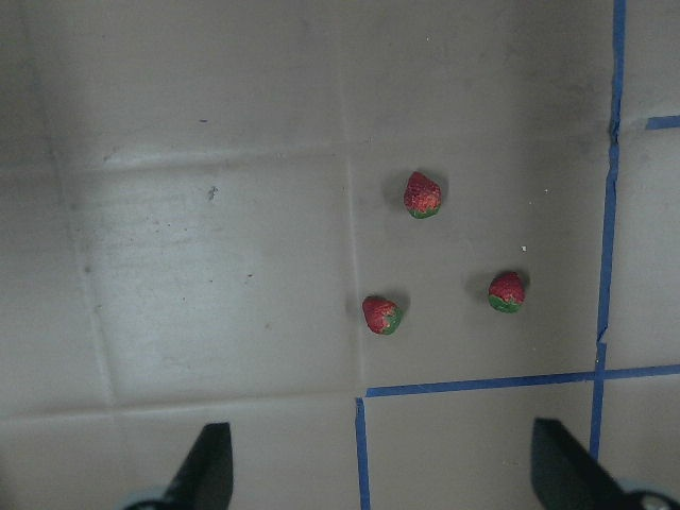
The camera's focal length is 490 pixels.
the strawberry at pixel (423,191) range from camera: 40.9 cm
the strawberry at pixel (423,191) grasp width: 3.1 cm
